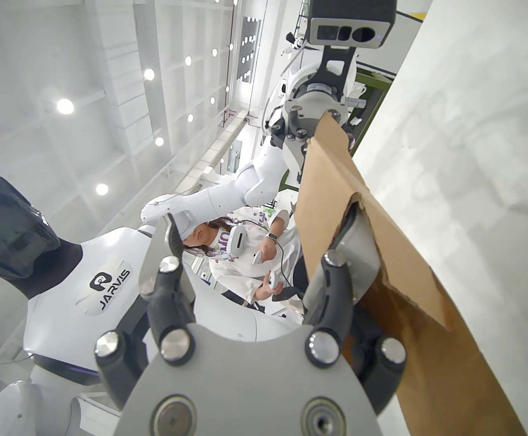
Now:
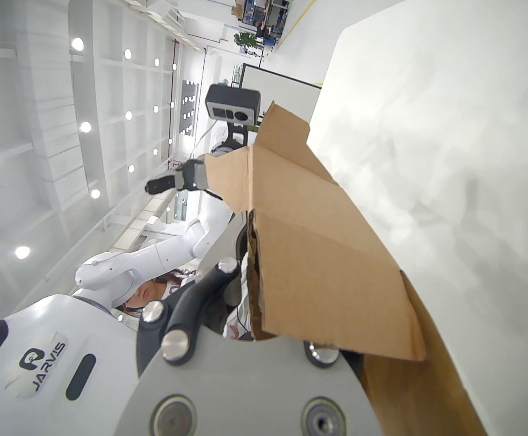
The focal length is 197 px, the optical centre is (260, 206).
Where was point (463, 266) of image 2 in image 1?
out of view
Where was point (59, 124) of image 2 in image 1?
[126, 71]
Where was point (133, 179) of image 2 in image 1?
[192, 129]
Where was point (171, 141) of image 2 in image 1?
[228, 89]
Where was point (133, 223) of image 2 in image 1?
[191, 172]
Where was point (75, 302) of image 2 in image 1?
[140, 236]
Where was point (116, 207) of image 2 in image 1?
[177, 156]
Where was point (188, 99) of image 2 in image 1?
[248, 39]
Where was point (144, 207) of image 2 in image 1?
[200, 157]
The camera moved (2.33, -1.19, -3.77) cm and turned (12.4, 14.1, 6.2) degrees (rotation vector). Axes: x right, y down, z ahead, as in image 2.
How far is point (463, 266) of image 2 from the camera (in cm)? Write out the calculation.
Same point in image 1: out of view, so can't triangulate
Depth ≈ 15.3 cm
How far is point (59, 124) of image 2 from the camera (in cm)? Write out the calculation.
Same point in image 1: (126, 71)
Lens distortion: too large to triangulate
Depth ≈ 340.9 cm
